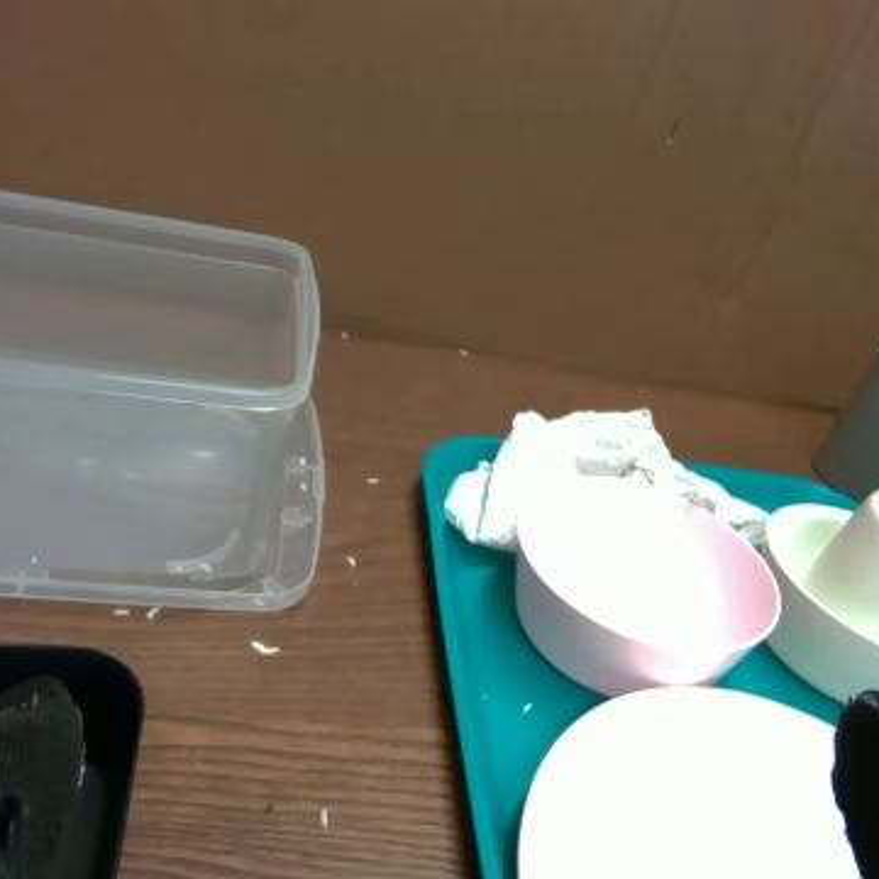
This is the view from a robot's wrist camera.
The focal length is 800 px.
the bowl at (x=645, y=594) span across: 4.5 inches.
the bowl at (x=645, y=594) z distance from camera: 14.7 inches.
